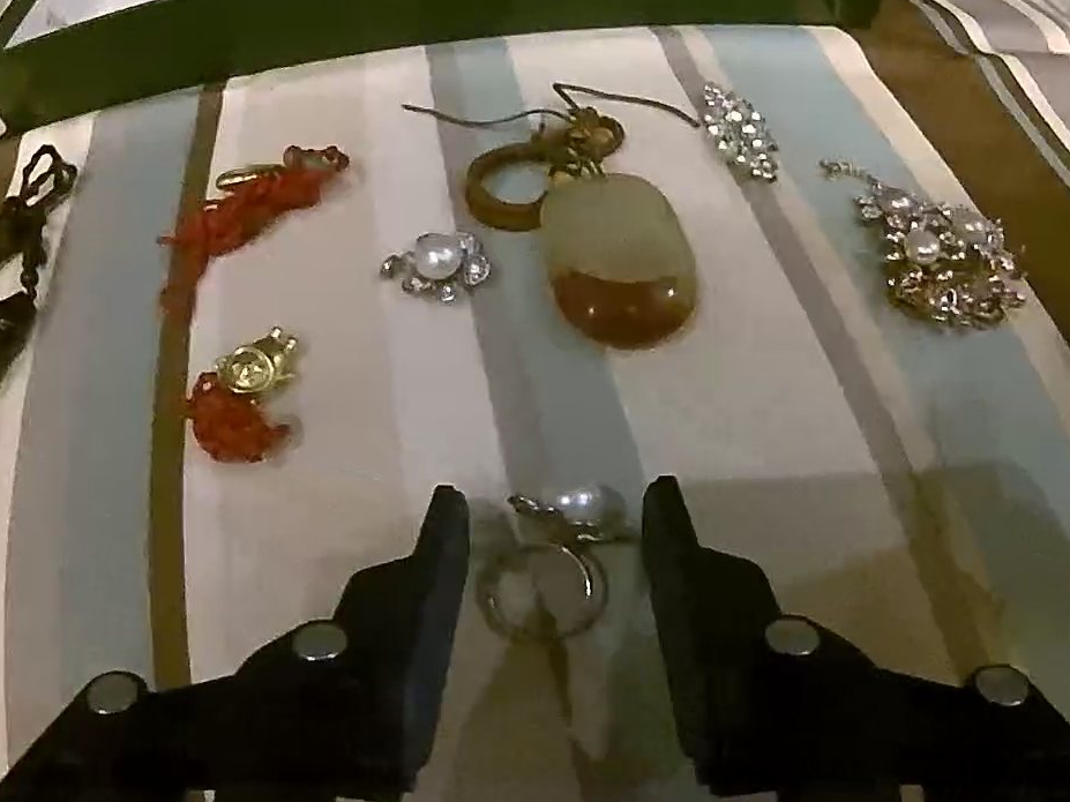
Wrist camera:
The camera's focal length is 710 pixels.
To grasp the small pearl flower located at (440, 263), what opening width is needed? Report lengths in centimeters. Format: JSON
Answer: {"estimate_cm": 2.1}
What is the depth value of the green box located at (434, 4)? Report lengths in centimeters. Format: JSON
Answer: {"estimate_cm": 20.1}
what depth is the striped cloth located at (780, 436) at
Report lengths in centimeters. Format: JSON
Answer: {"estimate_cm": 14.0}
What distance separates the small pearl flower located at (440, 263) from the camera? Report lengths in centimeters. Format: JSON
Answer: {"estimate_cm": 15.7}
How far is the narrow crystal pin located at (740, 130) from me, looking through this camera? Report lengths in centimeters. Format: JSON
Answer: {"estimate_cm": 19.4}
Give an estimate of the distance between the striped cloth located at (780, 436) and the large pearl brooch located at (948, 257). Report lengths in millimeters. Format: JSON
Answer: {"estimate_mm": 66}
